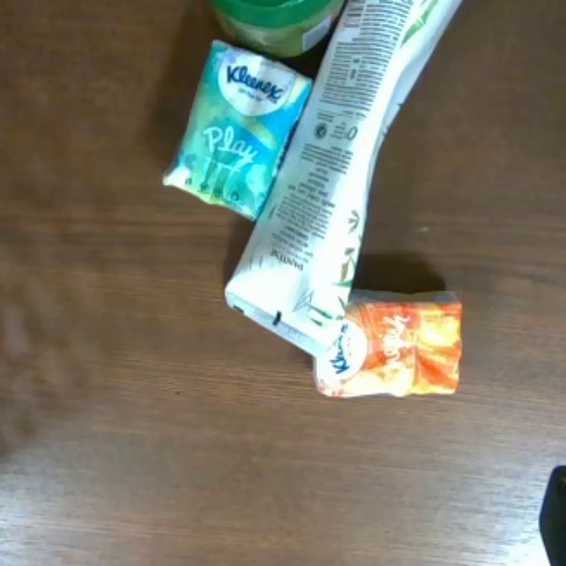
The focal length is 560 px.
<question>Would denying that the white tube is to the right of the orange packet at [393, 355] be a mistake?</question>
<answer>no</answer>
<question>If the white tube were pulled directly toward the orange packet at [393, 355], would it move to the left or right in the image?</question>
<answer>right</answer>
